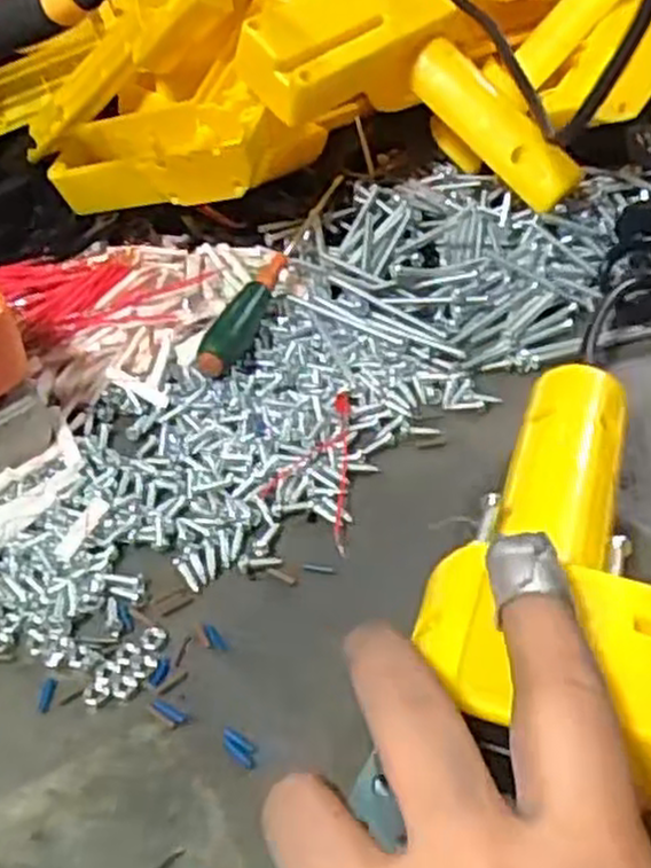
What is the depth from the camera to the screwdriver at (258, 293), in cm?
39.1
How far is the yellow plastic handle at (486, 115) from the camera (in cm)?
39.8
